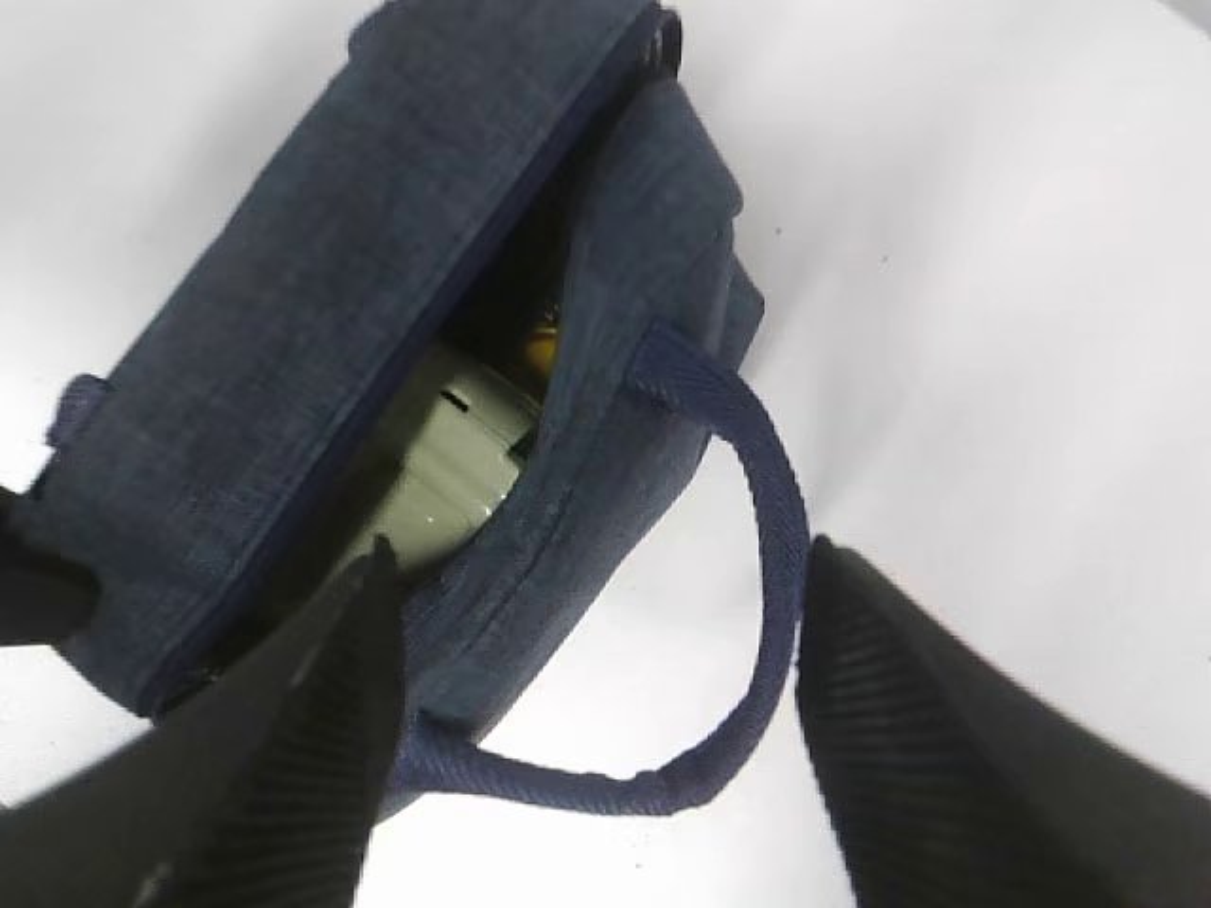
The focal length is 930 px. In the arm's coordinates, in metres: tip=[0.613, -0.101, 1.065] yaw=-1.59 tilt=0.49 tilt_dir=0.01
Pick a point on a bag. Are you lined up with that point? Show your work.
Bag: at (506, 159)
Spot straight below the gripper: (599, 550)
Gap right in the picture ≈ -0.023 m
Gap up in the picture ≈ 0.100 m
Picture right, in the arm's axes = (cos(yaw), sin(yaw)) = (cos(-1.59), sin(-1.59)) = (-0.019, -1.000)
Picture up, in the arm's axes = (-sin(yaw), cos(yaw)) = (1.000, -0.019)
Move = gap right × picture right + gap up × picture up = -0.023 × (-0.019, -1.000) + 0.100 × (1.000, -0.019) = (0.100, 0.021) m
Goal = tip + move = (0.613, -0.101) + (0.100, 0.021) = (0.713, -0.080) m
Length of the move = √(0.100² + 0.021²) = 0.102 m
Lined up (within 0.02 m)? 0.102 ≥ 0.02, so no
